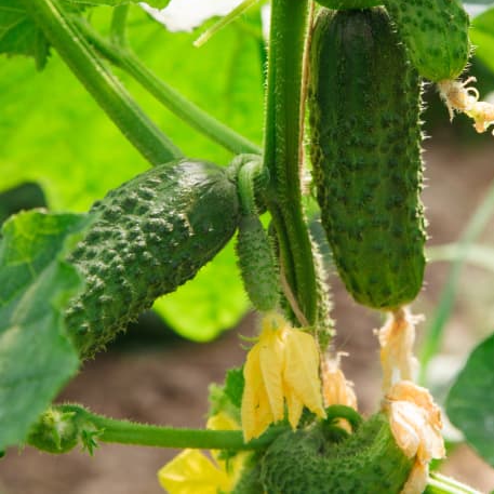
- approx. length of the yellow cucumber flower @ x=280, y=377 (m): 0.036
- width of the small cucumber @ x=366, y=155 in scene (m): 0.036
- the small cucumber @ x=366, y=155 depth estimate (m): 0.595
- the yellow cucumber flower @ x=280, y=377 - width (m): 0.025
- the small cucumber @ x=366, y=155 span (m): 0.101
